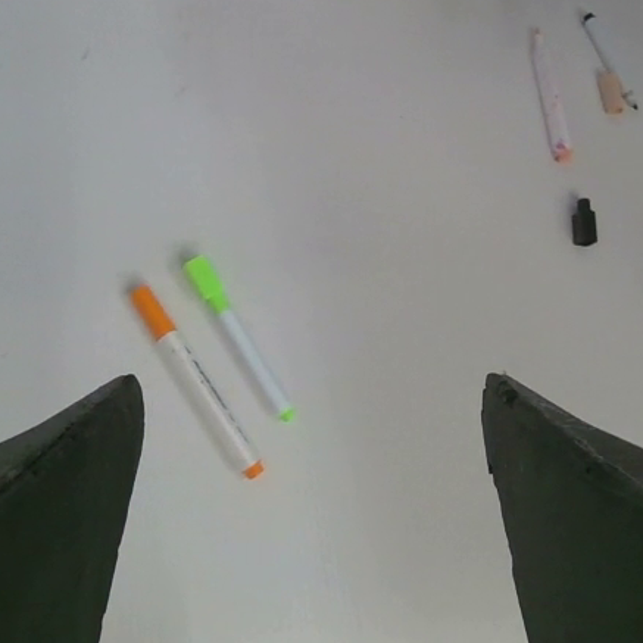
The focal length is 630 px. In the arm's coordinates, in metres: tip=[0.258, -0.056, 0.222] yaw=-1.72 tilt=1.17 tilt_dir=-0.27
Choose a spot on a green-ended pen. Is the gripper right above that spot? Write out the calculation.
Green-ended pen: pixel (200, 274)
Spot straight below the gripper: (217, 442)
Gap right in the image ≈ -0.014 m
Gap up in the image ≈ 0.093 m
Image right, in the arm's axes = (cos(yaw), sin(yaw)) = (cos(-1.72), sin(-1.72)) = (-0.149, -0.989)
Image up, in the arm's axes = (-sin(yaw), cos(yaw)) = (0.989, -0.149)
Move = gap right × image right + gap up × image up = -0.014 × (-0.149, -0.989) + 0.093 × (0.989, -0.149) = (0.094, 0.000) m
Goal = tip + move = (0.258, -0.056) + (0.094, 0.000) = (0.352, -0.056) m
Distance to move = √(0.094² + 0.000²) = 0.094 m
Lined up (within 0.02 m)? 0.094 ≥ 0.02, so no
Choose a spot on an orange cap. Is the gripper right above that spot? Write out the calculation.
Orange cap: pixel (144, 300)
Spot straight below the gripper: (217, 442)
Gap right in the image ≈ -0.044 m
Gap up in the image ≈ 0.076 m
Image right, in the arm's axes = (cos(yaw), sin(yaw)) = (cos(-1.72), sin(-1.72)) = (-0.149, -0.989)
Image up, in the arm's axes = (-sin(yaw), cos(yaw)) = (0.989, -0.149)
Move = gap right × image right + gap up × image up = -0.044 × (-0.149, -0.989) + 0.076 × (0.989, -0.149) = (0.082, 0.032) m
Goal = tip + move = (0.258, -0.056) + (0.082, 0.032) = (0.340, -0.024) m
Distance to move = √(0.082² + 0.032²) = 0.088 m
Lined up (within 0.02 m)? 0.088 ≥ 0.02, so no
